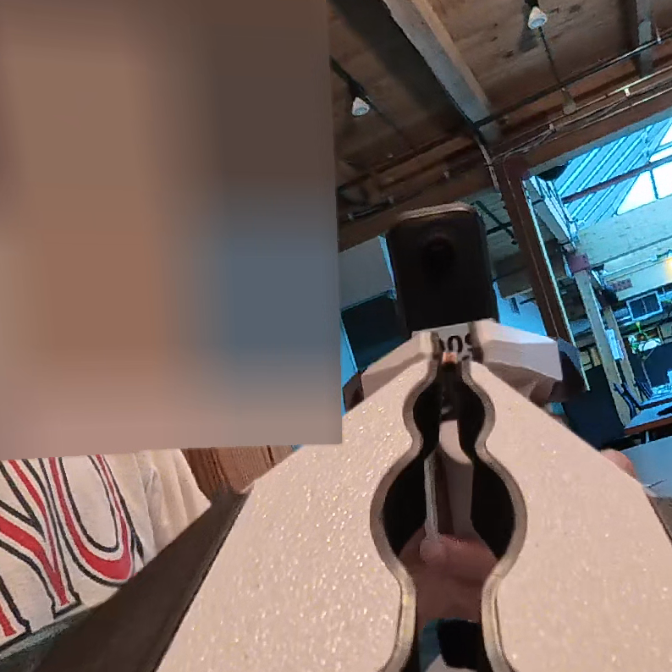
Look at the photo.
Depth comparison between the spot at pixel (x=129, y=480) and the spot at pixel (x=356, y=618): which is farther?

spot at pixel (x=129, y=480)

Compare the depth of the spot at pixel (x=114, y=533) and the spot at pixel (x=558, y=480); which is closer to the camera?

spot at pixel (x=558, y=480)

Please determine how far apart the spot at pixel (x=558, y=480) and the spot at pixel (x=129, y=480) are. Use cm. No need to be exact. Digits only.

32

